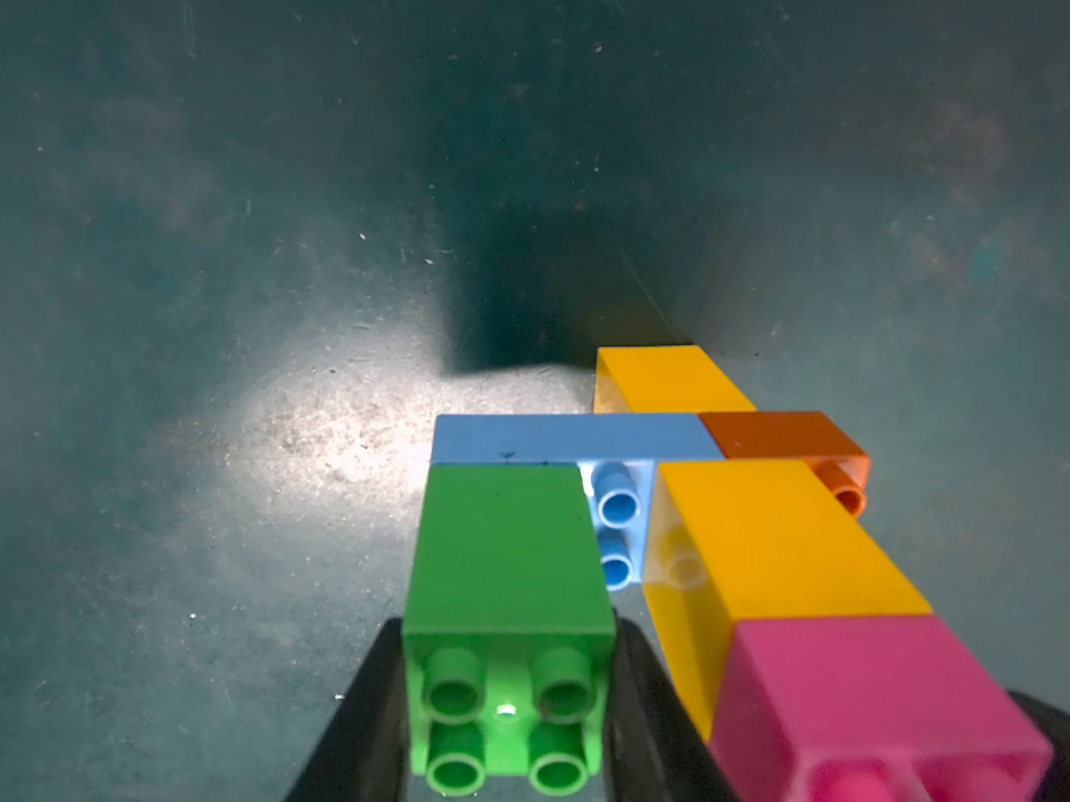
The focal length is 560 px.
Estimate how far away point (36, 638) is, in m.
0.182
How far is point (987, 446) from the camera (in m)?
0.190
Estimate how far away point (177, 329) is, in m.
0.151
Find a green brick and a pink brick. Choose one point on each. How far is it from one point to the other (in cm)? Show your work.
Green brick: at (509, 629), depth: about 8.0 cm
Pink brick: at (870, 733), depth: about 7.0 cm
Offset across the image: about 4.6 cm
Depth offset = 8.0 - 7.0 = 1.0 cm
Straight-line distance = sqrt(offset across the image^2 + depth offset^2) = sqrt(4.6^2 + 1.0^2) = 4.7 cm
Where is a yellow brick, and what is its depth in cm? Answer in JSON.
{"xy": [758, 546], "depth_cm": 9.6}
